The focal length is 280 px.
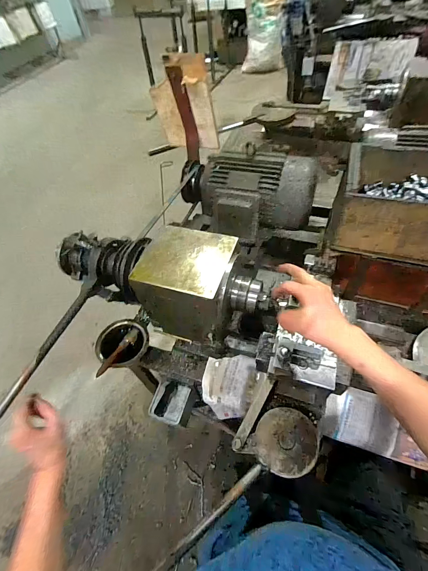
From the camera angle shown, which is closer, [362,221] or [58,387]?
[362,221]

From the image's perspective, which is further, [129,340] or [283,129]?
[283,129]

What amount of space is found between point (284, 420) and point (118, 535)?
1.062 metres

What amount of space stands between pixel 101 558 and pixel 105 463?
31.0 centimetres

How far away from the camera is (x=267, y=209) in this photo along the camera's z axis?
751 mm

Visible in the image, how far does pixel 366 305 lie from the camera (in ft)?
2.571

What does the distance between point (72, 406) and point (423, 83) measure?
201.5 cm

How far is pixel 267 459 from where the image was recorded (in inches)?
17.64

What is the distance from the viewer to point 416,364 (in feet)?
1.748

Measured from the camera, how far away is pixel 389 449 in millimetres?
579

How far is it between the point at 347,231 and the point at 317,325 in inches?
13.33

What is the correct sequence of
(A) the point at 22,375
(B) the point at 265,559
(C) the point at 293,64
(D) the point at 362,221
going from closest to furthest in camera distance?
(B) the point at 265,559 < (A) the point at 22,375 < (D) the point at 362,221 < (C) the point at 293,64

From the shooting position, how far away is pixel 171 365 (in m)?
0.747

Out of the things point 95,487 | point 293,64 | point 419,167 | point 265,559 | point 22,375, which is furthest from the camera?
point 293,64

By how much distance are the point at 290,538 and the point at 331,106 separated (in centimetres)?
136.3

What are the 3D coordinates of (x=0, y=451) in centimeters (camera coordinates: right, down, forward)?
(-38.7, 30.1, 51.2)

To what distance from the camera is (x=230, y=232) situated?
74.5 centimetres

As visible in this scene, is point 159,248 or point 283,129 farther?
point 283,129

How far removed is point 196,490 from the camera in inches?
45.79

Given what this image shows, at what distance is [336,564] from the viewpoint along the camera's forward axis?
0.284 metres

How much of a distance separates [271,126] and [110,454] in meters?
1.673

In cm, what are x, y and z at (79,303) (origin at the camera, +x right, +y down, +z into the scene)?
(-29.6, 4.1, 62.0)

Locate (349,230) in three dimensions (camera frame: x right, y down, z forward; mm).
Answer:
(300, -122, 623)
